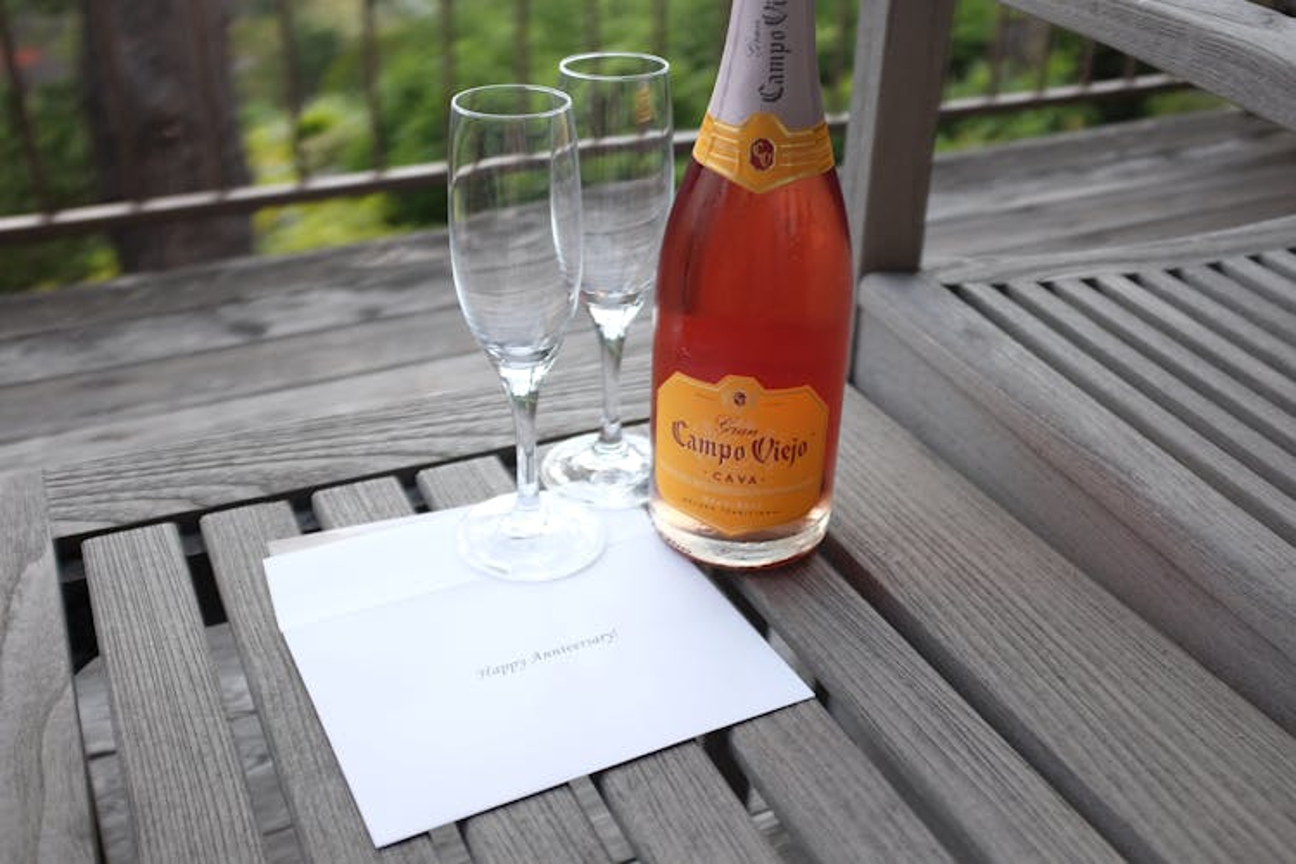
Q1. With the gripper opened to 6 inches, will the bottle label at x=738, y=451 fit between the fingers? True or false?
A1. true

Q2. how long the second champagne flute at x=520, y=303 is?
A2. 8.1 inches

